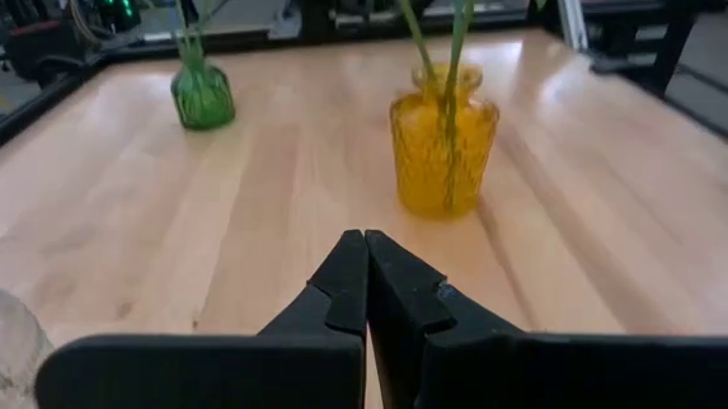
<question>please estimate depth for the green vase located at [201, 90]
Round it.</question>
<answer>0.45 meters</answer>
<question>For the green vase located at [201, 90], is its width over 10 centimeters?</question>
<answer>No</answer>
